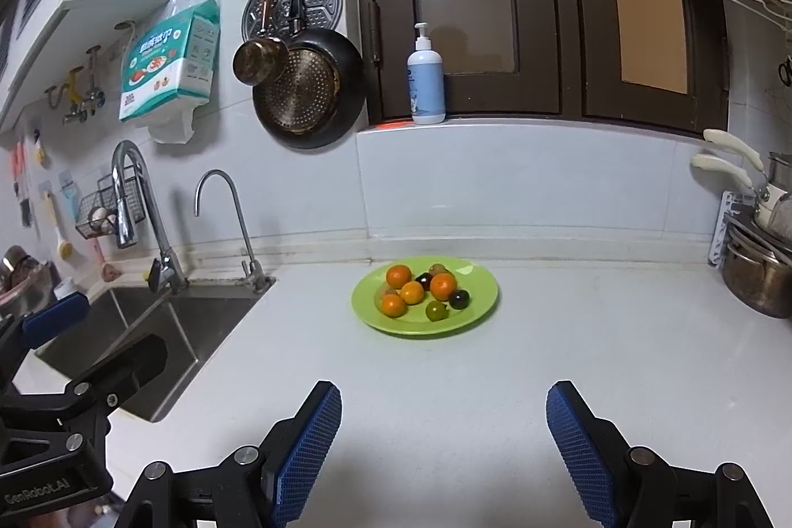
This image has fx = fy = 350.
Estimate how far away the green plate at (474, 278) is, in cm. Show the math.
Actual size ≈ 21.9 cm
Opposite edges: (351, 296), (497, 296)
Size in pixels = 497 - 351 = 146 px
Depth = focal length · actual size / size in pixels = 350 · 21.9 / 146 = 52.5 cm
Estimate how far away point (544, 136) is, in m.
0.524
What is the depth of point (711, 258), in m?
0.562
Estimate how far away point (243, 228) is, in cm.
56.1
